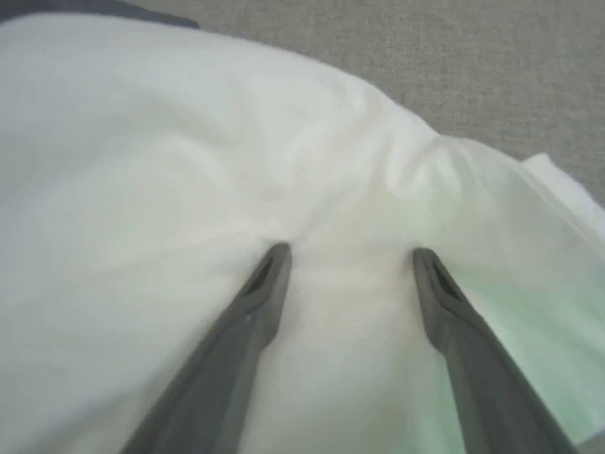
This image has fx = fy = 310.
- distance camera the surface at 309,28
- about 13.5 centimeters
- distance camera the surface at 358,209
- about 10.6 centimeters
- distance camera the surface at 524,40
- about 11.8 centimeters
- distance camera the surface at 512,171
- about 9.7 centimeters
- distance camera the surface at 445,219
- about 10.3 centimeters
